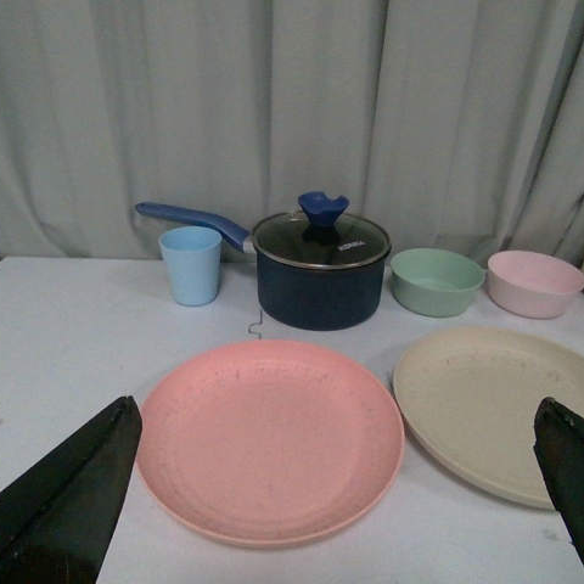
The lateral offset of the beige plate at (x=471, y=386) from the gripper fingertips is eighteen centimetres to the right.
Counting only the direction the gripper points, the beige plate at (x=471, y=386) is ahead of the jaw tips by thirty centimetres.
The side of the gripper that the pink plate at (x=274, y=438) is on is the left.
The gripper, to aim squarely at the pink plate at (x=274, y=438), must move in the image down.
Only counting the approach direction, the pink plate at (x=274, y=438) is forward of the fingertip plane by twenty-three centimetres.
